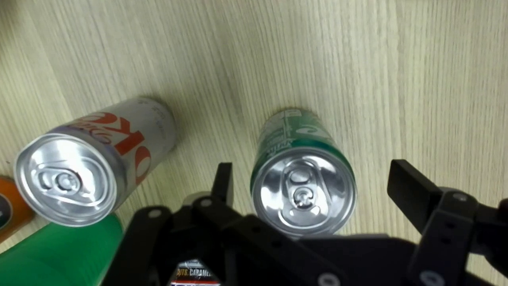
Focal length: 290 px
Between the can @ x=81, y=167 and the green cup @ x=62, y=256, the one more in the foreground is the can.
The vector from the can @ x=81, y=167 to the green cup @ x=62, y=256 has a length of 4 inches.
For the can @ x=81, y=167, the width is 2 inches.
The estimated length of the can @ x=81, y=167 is 4 inches.
